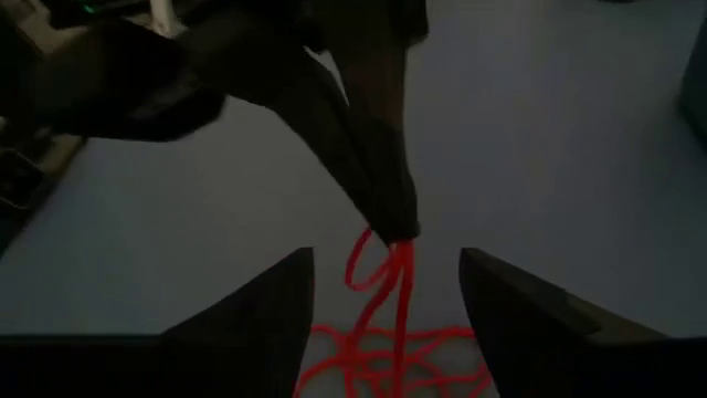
**Question:** How far is the surface at (495,268) from me, looking through this camera (metres)? Answer in JSON.
**Answer:** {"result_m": 0.089}

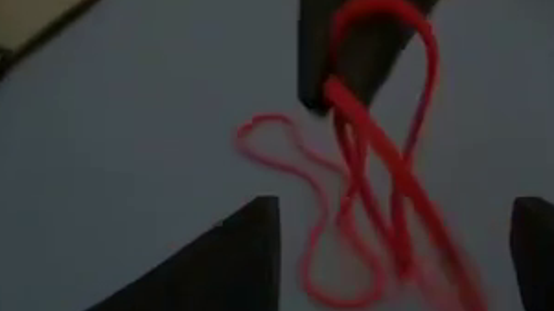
**Question:** How far is the surface at (273,184) from me, looking through this camera (metres)? Answer in JSON.
**Answer:** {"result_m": 0.320}

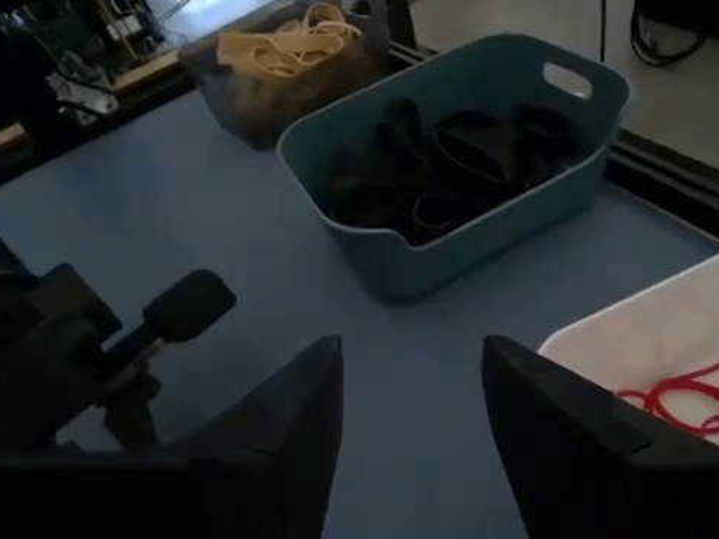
**Question:** How far is the surface at (713,154) from me, looking through this camera (metres)? Answer in JSON.
**Answer:** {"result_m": 1.455}

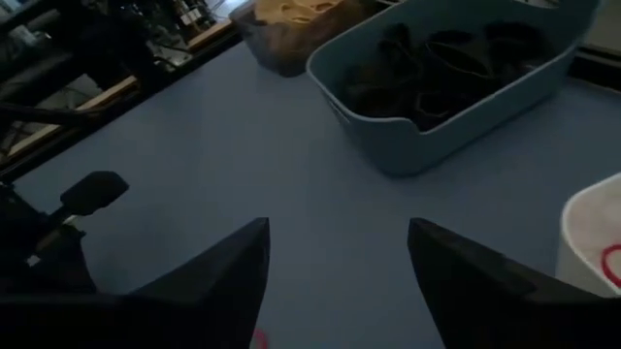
**Question:** How far is the surface at (139,142) from me, looking through this camera (metres)? Answer in JSON.
**Answer:** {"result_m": 0.483}

